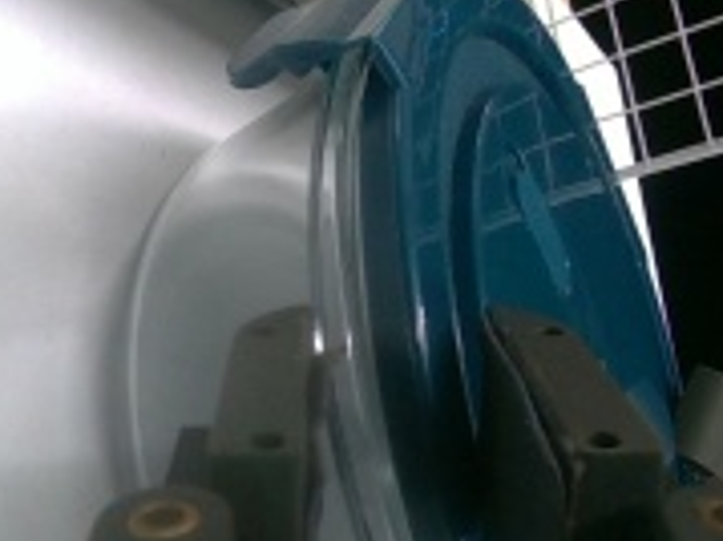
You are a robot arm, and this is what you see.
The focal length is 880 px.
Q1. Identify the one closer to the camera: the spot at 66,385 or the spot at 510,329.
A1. the spot at 510,329

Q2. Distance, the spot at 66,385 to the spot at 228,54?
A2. 93 mm

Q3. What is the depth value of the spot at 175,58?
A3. 184 mm

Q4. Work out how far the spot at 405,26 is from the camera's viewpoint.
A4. 133 mm

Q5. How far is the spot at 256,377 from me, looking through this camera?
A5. 87 mm

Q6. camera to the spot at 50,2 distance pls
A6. 157 mm

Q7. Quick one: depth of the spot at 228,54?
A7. 201 mm

